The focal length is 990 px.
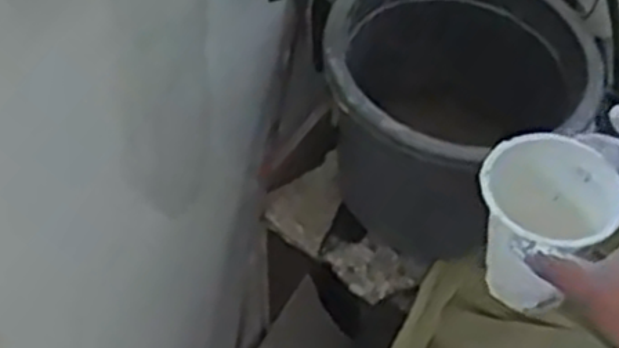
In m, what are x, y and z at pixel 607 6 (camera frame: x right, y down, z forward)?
(0.337, -0.190, 1.105)

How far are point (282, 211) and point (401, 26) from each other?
266 millimetres

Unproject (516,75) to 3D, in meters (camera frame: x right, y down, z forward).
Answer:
(0.248, -0.119, 1.177)

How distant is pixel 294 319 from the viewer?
1.637 metres

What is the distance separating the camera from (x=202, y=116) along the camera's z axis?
105.3cm

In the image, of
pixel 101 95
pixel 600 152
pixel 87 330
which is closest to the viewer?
pixel 600 152

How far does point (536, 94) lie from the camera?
1.185 m

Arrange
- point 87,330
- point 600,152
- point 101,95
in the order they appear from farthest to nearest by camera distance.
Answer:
point 87,330 > point 101,95 > point 600,152

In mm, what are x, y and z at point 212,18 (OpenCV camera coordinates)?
(-94, -151, 970)

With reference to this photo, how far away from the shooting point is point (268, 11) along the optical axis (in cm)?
103.0

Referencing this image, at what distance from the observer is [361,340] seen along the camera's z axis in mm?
1694

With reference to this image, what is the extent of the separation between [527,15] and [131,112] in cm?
46.9

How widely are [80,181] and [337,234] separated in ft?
1.198

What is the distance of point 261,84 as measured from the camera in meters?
1.124

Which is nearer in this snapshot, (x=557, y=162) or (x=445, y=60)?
(x=557, y=162)

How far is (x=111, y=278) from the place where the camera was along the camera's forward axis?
3.572 ft

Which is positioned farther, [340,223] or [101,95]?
[340,223]

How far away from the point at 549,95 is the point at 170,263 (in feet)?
1.599

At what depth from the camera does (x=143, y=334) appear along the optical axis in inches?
47.84

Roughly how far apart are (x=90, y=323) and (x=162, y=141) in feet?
0.791

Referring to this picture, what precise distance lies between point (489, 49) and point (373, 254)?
28.4 centimetres

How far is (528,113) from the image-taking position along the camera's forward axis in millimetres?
1209

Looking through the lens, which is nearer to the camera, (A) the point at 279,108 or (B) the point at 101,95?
(B) the point at 101,95
